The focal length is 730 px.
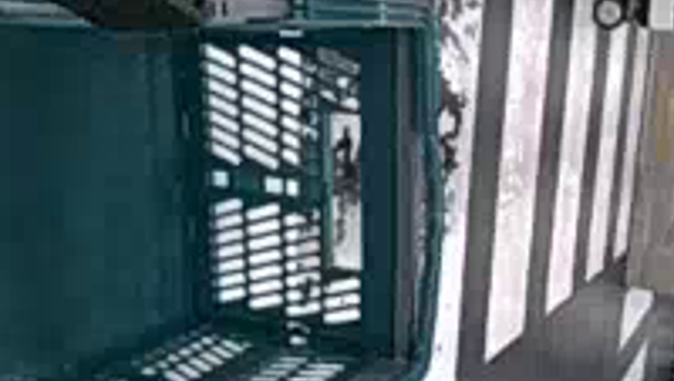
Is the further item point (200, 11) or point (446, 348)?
point (446, 348)

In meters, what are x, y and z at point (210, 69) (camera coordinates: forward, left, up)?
(0.440, 0.068, 0.068)

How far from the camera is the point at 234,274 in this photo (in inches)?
18.11

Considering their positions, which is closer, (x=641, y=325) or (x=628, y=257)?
(x=628, y=257)

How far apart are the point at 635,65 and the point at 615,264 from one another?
1.585 m

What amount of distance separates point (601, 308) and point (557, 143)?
7.093 feet

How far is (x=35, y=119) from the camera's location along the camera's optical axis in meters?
0.374

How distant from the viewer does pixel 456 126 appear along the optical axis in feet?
8.659

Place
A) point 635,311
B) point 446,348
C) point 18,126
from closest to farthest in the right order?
point 18,126
point 446,348
point 635,311

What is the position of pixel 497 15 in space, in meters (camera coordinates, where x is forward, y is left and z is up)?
(2.827, -0.625, 0.683)

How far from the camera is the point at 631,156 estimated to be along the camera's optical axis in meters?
5.663

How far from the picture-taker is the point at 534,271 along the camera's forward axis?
3681 mm

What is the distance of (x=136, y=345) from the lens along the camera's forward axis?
437 mm

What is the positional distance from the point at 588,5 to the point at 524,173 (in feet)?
4.117

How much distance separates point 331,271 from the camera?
42.3cm

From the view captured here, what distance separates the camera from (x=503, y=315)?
333.7 centimetres

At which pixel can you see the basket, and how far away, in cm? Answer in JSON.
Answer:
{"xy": [35, 177], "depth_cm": 37.6}

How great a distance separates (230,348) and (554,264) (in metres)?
3.816
